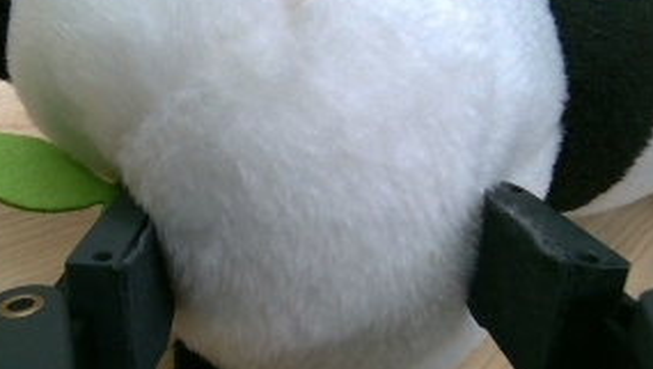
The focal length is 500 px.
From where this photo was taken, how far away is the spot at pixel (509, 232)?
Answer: 7.8 cm
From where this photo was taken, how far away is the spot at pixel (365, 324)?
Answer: 7.9 cm
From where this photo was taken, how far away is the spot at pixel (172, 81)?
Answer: 7.6 cm
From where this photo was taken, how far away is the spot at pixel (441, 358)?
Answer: 9.4 cm
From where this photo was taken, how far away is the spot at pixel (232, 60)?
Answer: 7.4 cm
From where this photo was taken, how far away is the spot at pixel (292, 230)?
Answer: 7.4 cm
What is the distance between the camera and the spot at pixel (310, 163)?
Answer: 7.3 cm
